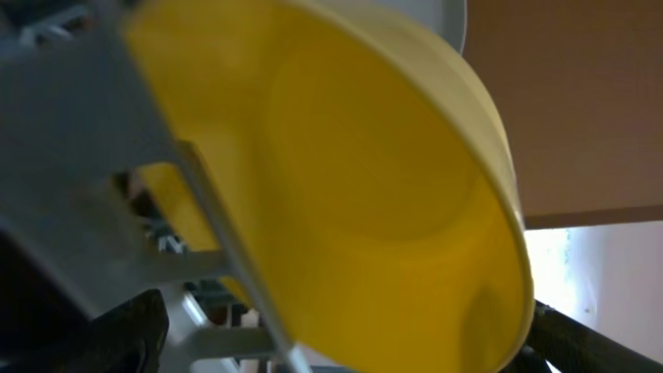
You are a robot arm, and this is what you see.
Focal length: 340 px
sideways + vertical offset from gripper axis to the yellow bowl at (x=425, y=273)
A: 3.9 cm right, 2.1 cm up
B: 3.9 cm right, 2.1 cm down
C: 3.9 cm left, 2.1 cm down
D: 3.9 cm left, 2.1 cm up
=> B
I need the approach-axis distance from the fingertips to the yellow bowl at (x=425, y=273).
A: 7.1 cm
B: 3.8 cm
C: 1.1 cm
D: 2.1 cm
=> B
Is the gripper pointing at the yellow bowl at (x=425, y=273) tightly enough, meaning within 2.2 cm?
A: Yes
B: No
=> B
